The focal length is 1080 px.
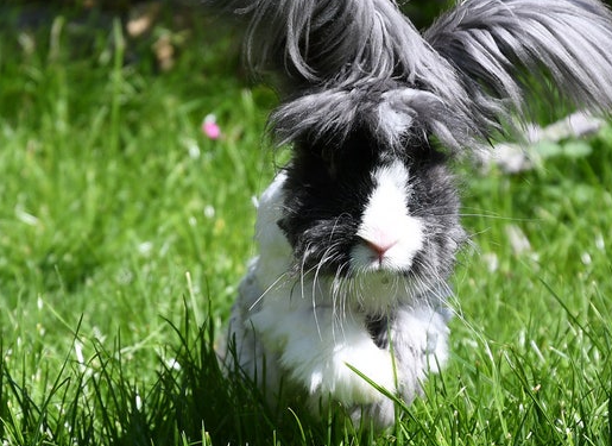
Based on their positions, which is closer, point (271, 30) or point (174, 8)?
point (271, 30)

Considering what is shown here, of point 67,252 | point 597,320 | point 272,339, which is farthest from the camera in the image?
point 67,252

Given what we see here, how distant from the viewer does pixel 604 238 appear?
3112 millimetres

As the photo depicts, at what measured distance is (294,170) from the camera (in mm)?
1717

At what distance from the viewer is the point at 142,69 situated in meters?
3.91

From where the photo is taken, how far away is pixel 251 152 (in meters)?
3.51

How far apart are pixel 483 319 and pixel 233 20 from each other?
1072 millimetres

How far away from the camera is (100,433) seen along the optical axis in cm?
207

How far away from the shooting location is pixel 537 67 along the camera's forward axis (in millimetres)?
1708

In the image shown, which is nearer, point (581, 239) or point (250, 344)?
point (250, 344)

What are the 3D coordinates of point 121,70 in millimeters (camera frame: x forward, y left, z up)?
(3845, 658, 543)

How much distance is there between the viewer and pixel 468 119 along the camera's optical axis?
1.66 meters

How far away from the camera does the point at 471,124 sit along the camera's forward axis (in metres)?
1.67

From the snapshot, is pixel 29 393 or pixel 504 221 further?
pixel 504 221

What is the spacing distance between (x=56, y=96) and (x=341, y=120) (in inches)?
93.9

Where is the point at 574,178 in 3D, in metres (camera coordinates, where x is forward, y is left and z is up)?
(3.39, -0.84, 0.14)

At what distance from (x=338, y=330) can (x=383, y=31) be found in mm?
489

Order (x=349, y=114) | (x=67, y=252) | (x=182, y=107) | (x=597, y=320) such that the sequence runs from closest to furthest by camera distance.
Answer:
(x=349, y=114)
(x=597, y=320)
(x=67, y=252)
(x=182, y=107)

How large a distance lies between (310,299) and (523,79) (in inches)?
19.6

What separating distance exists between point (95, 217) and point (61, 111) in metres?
0.64

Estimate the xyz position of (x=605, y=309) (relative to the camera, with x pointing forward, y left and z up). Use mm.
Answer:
(2338, -645, -187)

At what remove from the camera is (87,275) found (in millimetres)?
3008

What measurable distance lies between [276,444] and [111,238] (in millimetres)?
1403
